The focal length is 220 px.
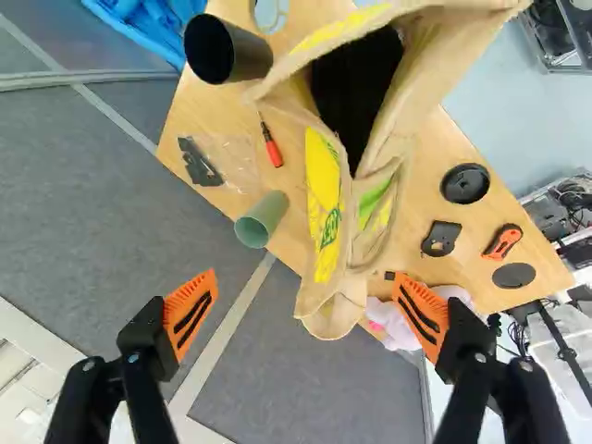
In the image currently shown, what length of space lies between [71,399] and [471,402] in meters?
0.16

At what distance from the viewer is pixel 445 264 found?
0.61 m

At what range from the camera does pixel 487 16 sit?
0.474 ft

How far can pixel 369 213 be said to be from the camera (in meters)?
0.40

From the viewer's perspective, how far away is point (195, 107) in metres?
0.57

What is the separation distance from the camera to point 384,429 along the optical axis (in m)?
0.71

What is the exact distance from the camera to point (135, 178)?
64.7cm

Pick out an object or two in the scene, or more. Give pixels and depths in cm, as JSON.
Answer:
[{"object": "green cup", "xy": [261, 218], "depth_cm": 49.7}, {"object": "screwdriver", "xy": [271, 146], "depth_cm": 54.9}, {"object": "bag", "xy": [326, 203], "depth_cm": 45.4}]

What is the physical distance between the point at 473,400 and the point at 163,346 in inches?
5.64

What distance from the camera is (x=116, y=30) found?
3.128 ft

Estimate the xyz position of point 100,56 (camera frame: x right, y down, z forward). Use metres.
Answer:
(-0.778, -0.660, 0.810)

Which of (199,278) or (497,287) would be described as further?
(497,287)

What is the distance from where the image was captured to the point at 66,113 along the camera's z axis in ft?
2.02

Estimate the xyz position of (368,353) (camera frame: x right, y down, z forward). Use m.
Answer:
(0.249, 0.481, 0.850)

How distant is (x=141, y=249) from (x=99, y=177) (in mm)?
238

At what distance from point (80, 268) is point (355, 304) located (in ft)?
1.88

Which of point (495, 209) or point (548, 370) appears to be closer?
point (495, 209)

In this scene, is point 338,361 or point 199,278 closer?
point 199,278
